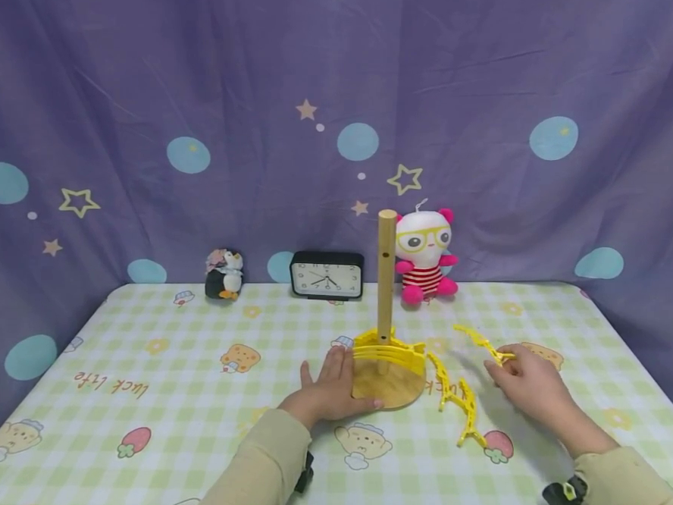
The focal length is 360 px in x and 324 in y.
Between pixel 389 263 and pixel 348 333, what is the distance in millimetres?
294

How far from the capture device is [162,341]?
2.176ft

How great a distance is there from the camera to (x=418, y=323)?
2.237 ft

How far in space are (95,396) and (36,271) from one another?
10.35 inches

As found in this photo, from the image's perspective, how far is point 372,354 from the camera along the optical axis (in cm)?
54.9

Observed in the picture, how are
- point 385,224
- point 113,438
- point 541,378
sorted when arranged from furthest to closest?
point 113,438
point 541,378
point 385,224

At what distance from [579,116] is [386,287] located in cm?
41.9

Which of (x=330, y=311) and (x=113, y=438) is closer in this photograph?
(x=113, y=438)

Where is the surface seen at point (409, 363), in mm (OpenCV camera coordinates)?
(105, 180, 529)

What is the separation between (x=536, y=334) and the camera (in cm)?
65.3

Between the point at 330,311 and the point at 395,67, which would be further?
the point at 330,311

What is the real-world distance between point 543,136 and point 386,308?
40.7 centimetres

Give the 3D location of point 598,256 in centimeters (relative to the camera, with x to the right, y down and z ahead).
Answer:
(48.3, 0.9, 67.5)

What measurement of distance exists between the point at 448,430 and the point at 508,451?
7.7 centimetres

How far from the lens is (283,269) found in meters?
0.78

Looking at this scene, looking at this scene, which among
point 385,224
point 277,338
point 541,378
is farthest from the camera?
point 277,338

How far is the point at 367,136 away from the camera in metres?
0.62

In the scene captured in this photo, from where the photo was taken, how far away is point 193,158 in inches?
25.24

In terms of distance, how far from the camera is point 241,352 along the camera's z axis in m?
0.64

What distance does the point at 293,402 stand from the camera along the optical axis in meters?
0.46

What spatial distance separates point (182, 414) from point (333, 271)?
1.205 feet

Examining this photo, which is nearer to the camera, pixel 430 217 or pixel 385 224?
pixel 385 224

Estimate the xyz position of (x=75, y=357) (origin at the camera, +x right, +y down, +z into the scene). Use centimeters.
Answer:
(-46.9, 21.0, 64.0)
